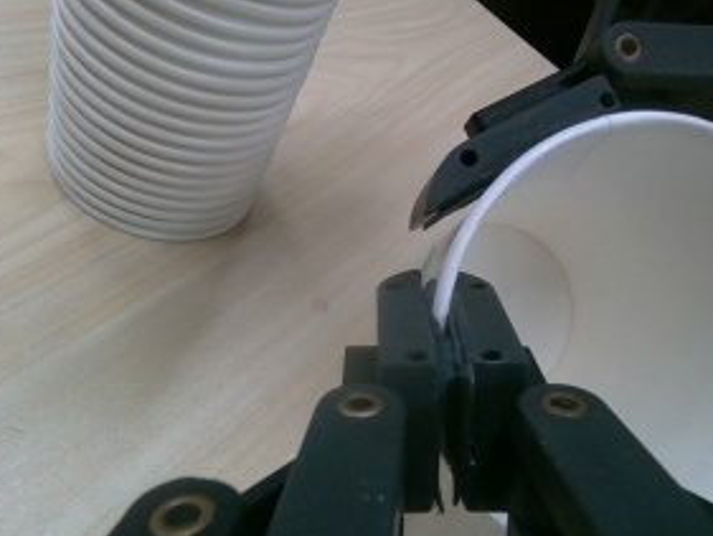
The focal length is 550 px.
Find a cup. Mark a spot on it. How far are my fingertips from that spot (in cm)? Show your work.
Where the fingertips would meet: at (425, 319), depth: about 11.4 cm
Cup: at (181, 59), depth: about 13.8 cm
Ahead = object depth - fingertip depth = 13.8 - 11.4 = 2.4 cm
Right of the fingertips: about -5.9 cm
Down from the fingertips: about -6.4 cm
Straight-line distance = sqrt(ahead^2 + right^2 + down^2) = sqrt(2.4^2 + (-5.9)^2 + (-6.4)^2) = 9.0 cm
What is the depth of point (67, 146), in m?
0.168
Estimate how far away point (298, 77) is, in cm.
16.4
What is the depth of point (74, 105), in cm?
15.6
